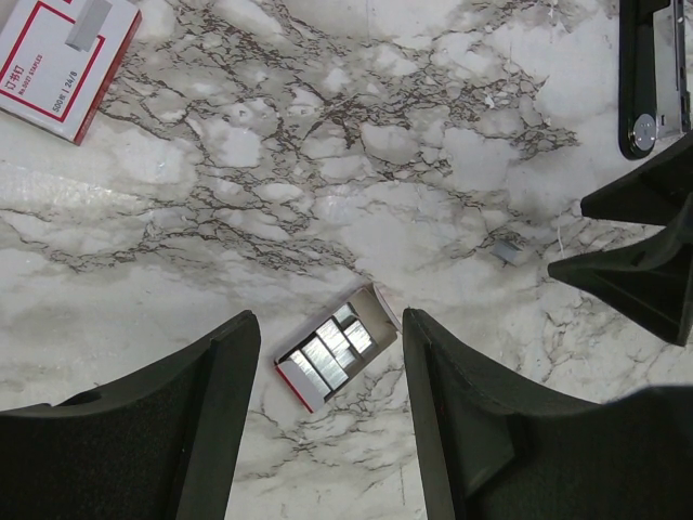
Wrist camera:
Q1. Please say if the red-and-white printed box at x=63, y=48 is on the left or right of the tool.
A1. left

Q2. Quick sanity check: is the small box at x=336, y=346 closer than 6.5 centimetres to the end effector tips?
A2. no

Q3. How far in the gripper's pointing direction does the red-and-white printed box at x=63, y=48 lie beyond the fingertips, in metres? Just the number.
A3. 0.108

